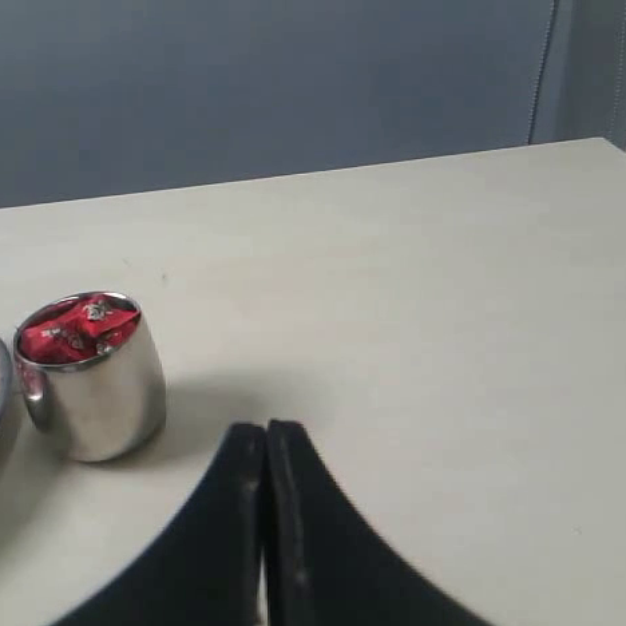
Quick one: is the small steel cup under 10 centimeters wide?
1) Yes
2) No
1
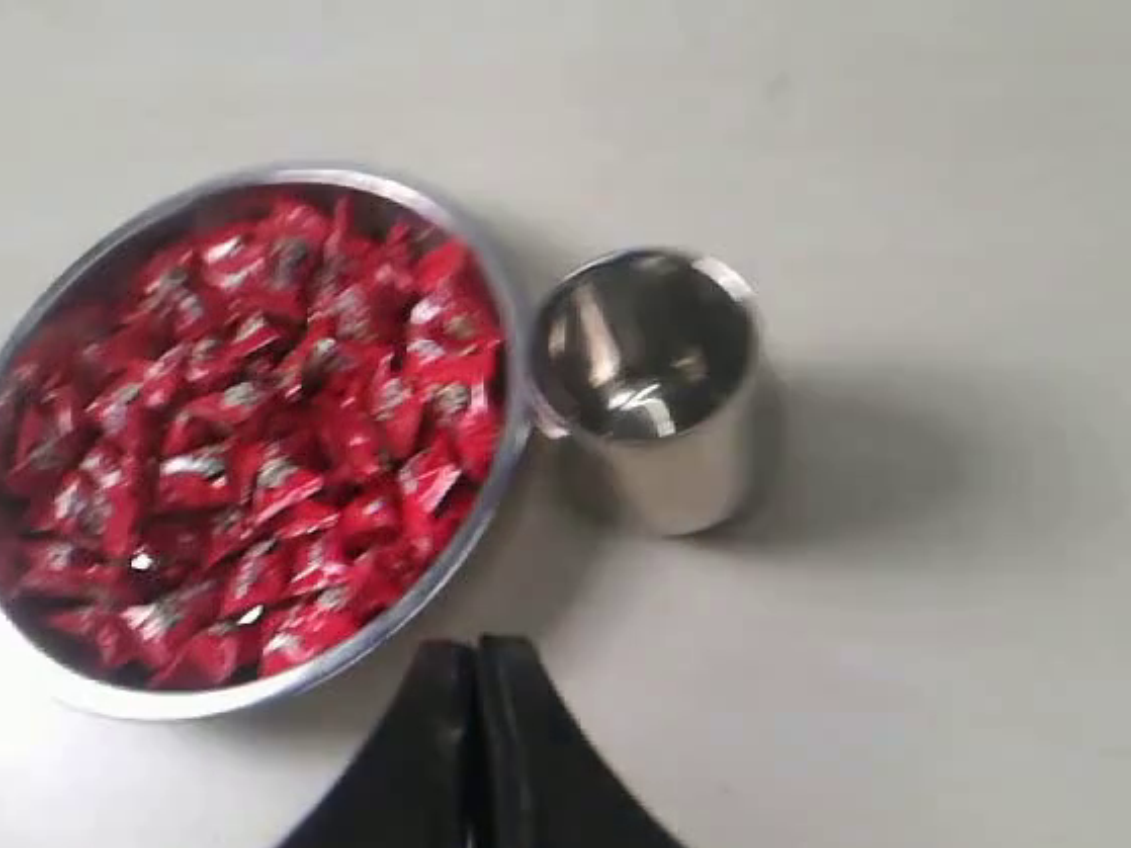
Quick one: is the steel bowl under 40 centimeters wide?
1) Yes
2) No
1
